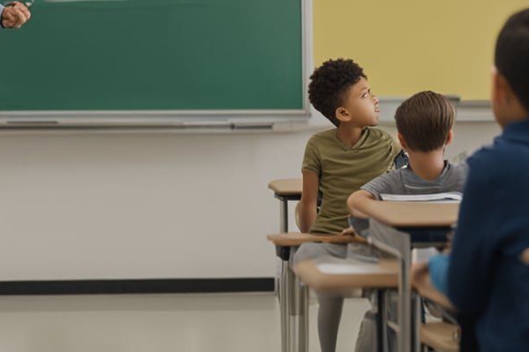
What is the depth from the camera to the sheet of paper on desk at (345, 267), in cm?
269.1
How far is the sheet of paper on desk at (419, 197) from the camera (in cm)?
285.7
